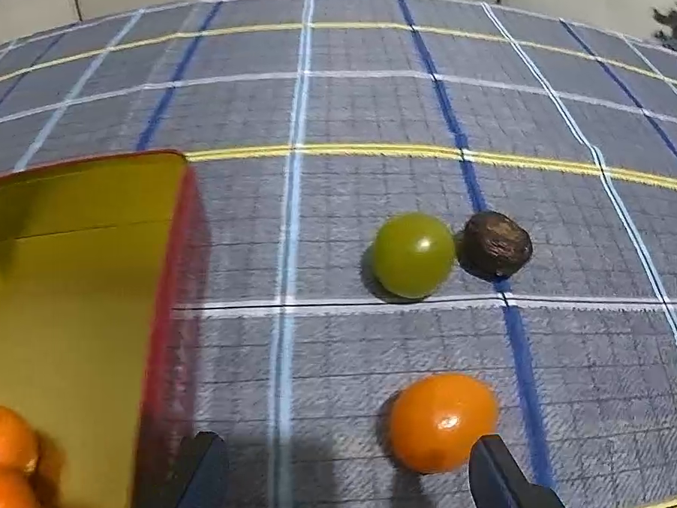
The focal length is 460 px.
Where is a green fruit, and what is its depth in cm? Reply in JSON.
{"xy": [413, 254], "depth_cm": 18.7}
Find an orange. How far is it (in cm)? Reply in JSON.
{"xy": [438, 416], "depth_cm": 14.9}
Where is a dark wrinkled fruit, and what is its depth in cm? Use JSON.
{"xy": [496, 247], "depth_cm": 20.1}
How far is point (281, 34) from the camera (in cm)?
36.6
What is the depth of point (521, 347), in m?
0.195
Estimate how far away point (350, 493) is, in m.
0.161
